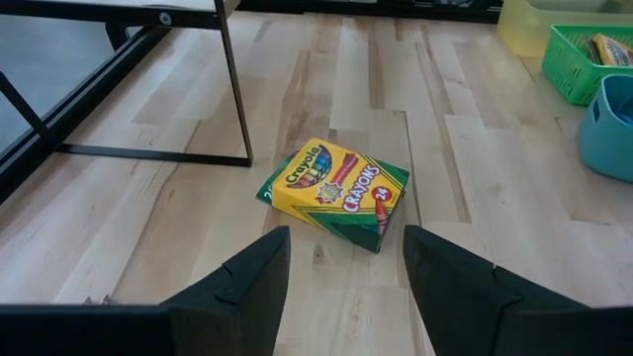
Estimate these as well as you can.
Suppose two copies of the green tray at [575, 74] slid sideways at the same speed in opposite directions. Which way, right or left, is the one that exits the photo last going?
left
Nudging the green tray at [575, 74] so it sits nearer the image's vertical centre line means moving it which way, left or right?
left
